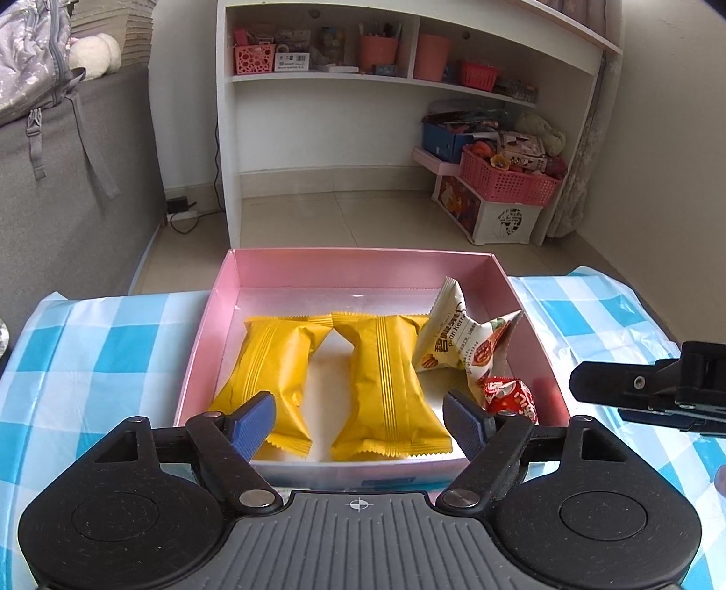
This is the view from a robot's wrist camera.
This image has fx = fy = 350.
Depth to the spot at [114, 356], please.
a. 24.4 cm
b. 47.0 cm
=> a
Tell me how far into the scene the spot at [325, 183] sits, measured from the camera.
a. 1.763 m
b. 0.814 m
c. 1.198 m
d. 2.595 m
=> c
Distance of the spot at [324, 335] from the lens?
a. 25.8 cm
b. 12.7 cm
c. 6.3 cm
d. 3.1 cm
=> a
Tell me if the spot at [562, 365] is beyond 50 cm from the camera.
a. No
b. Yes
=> a
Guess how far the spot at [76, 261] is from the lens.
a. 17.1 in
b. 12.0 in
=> a
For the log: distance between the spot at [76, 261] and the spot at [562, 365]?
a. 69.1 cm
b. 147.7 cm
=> a
